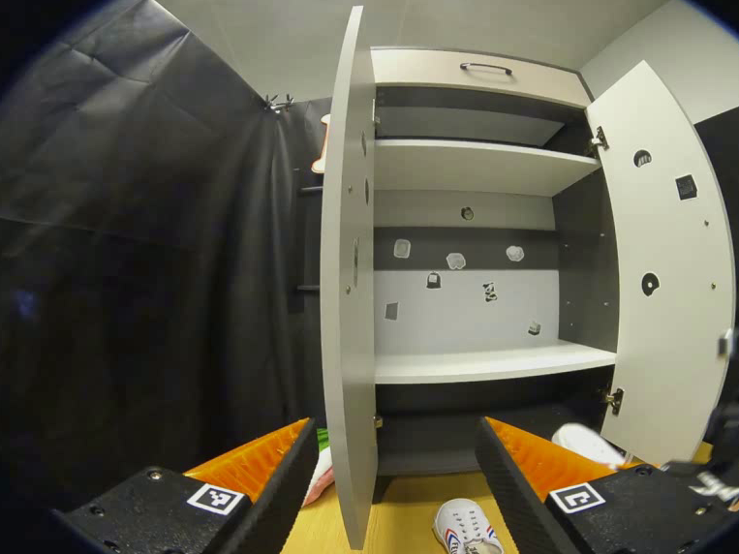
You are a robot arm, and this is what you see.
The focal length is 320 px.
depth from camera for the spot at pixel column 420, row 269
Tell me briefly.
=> That's 71.1 centimeters.
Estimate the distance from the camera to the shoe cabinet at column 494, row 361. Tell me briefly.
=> Somewhere near 49.8 centimeters.
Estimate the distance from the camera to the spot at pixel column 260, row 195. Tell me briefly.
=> I'd estimate 90.3 centimeters.
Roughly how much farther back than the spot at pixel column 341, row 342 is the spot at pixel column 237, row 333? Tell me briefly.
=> The gap is 53.1 centimeters.
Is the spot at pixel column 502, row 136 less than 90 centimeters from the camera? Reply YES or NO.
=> YES
